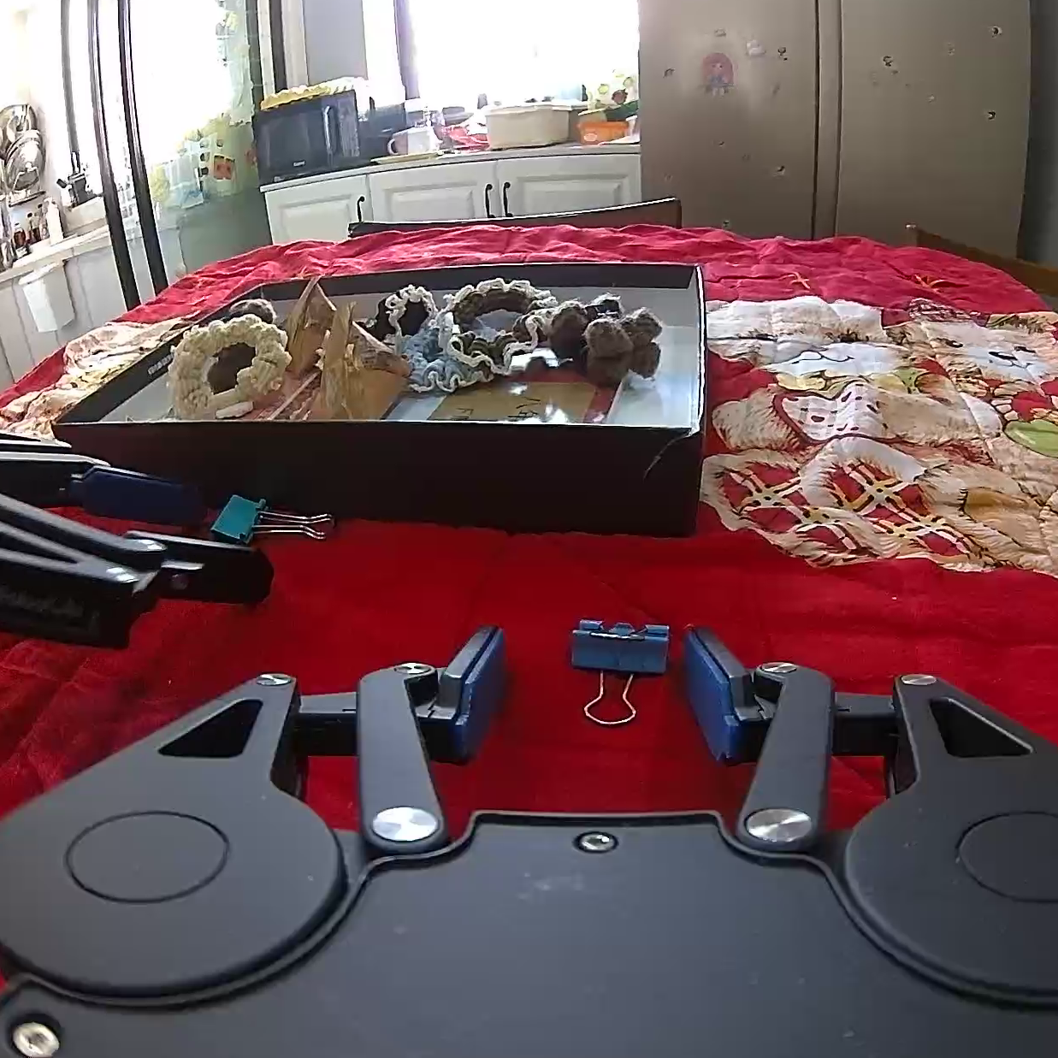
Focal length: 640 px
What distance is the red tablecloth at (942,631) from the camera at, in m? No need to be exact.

I'd say 0.17 meters.

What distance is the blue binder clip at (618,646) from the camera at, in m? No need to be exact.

I'd say 0.17 meters.

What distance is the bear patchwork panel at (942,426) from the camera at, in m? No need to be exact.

I'd say 0.28 meters.

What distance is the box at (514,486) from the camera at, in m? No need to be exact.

I'd say 0.21 meters.

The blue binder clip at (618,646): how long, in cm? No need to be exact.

Looks like 3 centimeters.

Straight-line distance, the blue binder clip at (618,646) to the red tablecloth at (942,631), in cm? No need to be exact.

~10 centimeters

